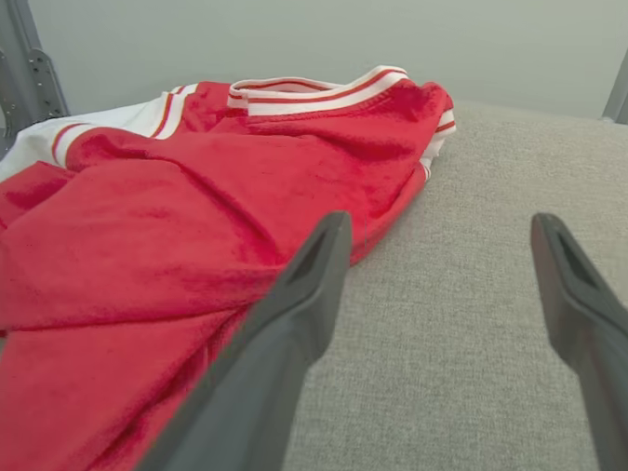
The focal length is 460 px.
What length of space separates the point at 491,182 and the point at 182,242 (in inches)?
7.51

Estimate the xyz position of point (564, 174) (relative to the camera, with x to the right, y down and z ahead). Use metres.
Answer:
(0.177, -0.043, 0.292)

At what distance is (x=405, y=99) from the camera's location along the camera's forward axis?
0.270 meters

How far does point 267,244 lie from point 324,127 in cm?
8.6

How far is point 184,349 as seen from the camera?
186 mm

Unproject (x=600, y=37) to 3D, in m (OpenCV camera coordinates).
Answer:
(0.435, -0.306, 0.599)

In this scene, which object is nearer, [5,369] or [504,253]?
[5,369]

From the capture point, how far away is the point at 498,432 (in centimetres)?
17.0

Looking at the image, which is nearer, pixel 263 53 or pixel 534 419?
pixel 534 419

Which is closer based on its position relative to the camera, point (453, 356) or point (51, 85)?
point (453, 356)

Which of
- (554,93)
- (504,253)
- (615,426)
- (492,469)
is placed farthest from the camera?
(554,93)

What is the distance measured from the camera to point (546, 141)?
33.3 cm

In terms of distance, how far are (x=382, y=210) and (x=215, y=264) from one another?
9.6cm

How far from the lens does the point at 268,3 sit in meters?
0.648

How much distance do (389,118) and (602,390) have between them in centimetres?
23.2

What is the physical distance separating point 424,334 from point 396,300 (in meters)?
0.023

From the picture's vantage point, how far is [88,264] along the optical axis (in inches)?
7.75

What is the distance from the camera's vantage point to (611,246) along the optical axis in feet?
0.773

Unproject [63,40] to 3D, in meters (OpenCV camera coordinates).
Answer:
(-0.361, -0.287, 0.731)

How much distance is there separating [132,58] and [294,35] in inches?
9.73

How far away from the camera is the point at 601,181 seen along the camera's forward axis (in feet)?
0.932

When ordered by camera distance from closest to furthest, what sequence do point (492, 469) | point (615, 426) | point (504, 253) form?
1. point (615, 426)
2. point (492, 469)
3. point (504, 253)

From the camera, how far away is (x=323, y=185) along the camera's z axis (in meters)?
0.254
